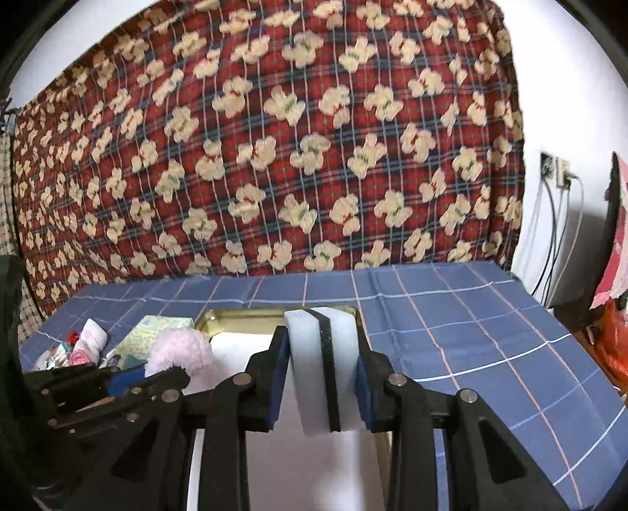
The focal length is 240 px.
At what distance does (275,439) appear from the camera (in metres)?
0.175

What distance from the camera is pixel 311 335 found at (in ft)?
0.300

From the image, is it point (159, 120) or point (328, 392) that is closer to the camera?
point (328, 392)

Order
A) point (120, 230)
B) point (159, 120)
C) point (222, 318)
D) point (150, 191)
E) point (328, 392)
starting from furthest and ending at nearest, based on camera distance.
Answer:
point (120, 230), point (150, 191), point (159, 120), point (222, 318), point (328, 392)

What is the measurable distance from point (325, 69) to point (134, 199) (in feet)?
1.513

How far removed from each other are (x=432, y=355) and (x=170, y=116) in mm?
581

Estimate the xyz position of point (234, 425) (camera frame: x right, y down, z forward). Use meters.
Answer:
(-0.023, 0.043, 0.055)

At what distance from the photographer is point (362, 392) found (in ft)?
0.259

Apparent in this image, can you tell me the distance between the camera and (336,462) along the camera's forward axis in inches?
5.95

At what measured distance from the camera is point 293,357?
0.093 meters

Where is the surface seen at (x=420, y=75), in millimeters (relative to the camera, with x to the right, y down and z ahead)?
(198, -373, 317)

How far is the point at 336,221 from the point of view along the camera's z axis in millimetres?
459

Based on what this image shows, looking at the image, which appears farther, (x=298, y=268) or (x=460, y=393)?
(x=298, y=268)

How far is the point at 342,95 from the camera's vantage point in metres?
0.344

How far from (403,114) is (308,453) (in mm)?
515

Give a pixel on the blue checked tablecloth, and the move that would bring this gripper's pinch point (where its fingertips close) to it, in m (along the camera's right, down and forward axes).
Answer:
[490, 353], offset (0.226, 0.072, 0.112)

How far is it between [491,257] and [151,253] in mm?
796

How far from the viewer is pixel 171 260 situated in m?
0.471
